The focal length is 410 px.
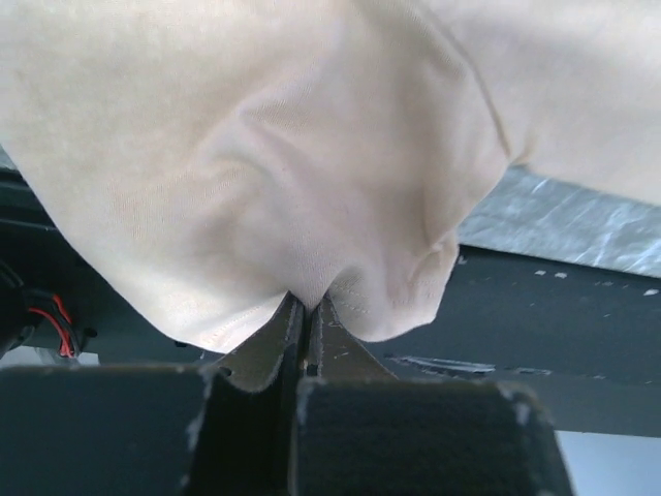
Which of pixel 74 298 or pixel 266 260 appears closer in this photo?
pixel 266 260

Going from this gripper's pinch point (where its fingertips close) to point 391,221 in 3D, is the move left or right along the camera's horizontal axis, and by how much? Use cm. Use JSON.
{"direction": "right", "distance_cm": 3.0}

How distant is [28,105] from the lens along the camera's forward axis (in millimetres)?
131

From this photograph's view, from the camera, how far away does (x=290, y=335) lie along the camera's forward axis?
0.10 m

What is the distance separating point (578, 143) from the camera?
153 millimetres

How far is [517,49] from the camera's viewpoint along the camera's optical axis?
0.13 metres

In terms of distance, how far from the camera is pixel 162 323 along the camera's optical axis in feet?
0.58

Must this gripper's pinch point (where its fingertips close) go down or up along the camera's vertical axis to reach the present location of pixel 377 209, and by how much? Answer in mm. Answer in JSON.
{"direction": "up", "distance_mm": 33}

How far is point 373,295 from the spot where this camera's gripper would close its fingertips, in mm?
24

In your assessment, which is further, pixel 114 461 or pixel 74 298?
pixel 74 298

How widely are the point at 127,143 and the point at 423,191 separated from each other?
0.11 m

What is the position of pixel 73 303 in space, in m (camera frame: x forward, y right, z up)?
(0.175, -0.111, -0.023)

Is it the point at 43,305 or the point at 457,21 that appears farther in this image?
the point at 43,305

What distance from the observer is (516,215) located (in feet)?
0.56

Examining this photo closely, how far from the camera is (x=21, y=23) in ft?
0.39

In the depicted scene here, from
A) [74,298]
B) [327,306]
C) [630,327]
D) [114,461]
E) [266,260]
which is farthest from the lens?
[630,327]

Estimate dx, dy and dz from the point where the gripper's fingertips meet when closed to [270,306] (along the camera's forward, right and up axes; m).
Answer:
(0.002, -0.016, -0.003)

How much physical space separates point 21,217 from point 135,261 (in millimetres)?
44

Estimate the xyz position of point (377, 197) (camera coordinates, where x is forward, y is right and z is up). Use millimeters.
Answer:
(154, 18, 20)

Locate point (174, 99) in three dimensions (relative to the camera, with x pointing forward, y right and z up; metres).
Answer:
(0.134, -0.052, 0.050)

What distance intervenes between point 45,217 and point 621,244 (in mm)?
245

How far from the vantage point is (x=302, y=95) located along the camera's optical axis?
133 mm

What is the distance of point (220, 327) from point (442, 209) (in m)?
0.10

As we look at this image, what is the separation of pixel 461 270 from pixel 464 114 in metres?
0.07

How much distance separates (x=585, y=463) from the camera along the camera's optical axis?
297mm

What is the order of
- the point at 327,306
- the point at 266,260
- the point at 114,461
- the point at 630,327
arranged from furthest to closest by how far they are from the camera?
1. the point at 630,327
2. the point at 266,260
3. the point at 327,306
4. the point at 114,461

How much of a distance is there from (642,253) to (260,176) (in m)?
0.18
